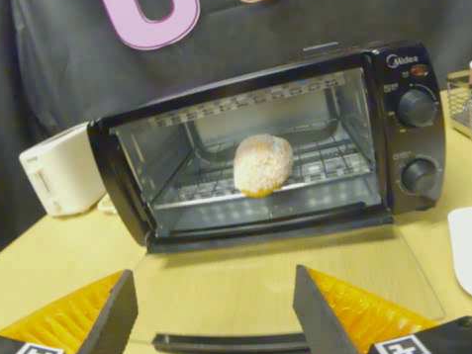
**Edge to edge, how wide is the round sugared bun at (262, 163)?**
Best guess: 5.5 cm.

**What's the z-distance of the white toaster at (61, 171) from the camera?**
About 55.5 cm from the camera.

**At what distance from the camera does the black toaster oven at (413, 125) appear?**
I'd say 23.9 cm.

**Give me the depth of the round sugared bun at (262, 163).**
It's roughly 29.4 cm from the lens.

